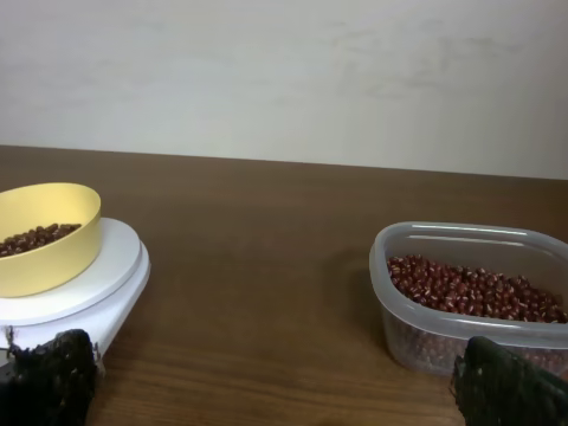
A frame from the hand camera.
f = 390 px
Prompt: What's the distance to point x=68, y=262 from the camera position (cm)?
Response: Depth: 29.3 cm.

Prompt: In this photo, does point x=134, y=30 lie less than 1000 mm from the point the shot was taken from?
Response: Yep

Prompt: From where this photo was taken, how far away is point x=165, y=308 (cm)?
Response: Its depth is about 34.0 cm.

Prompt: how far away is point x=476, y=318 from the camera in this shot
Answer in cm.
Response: That's 23.3 cm.

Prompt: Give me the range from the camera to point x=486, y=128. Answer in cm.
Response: 56.4 cm or so.

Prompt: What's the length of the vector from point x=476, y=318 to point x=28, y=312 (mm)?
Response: approx 312 mm

